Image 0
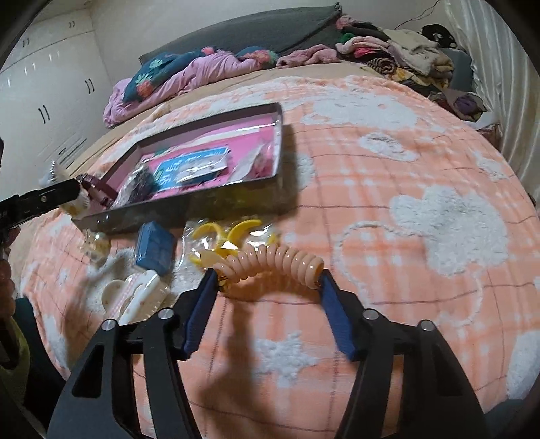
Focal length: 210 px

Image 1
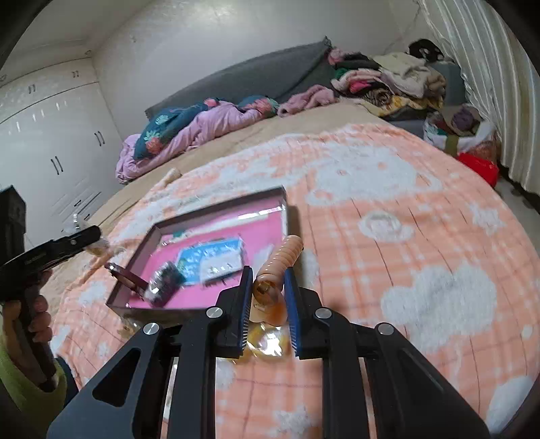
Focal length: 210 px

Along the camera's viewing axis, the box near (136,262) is 340 mm out.
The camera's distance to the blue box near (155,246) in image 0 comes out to 156 mm.
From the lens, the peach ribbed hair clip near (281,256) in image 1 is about 139 mm away.
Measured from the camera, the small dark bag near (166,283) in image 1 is 271 mm away.
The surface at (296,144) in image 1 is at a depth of 660 mm.
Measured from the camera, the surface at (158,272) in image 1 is 274 mm away.
